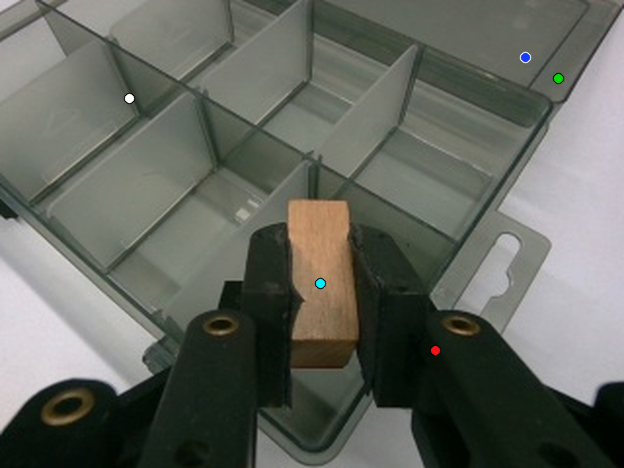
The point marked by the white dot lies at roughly 6.9 in from the camera.
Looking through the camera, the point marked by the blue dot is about 8.2 in away.
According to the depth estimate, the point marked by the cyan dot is 3.2 in from the camera.
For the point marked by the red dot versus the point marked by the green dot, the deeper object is the point marked by the green dot.
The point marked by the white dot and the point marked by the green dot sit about 7.6 in from each other.
